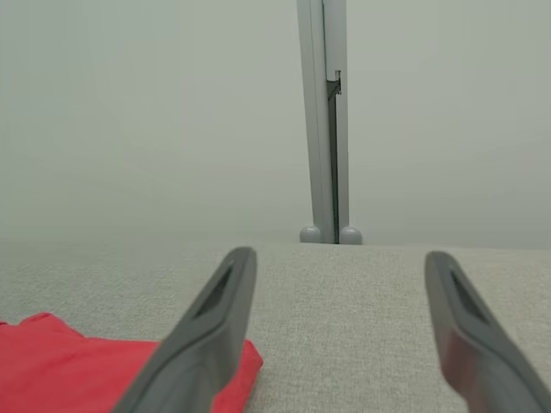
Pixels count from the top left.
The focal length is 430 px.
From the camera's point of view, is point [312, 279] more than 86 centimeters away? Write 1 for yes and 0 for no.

0

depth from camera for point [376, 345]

It's 0.286 meters away.

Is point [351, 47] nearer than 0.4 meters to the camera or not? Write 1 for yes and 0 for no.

0

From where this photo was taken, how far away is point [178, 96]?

Somewhere near 0.719 meters.

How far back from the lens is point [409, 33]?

0.588 meters or so.

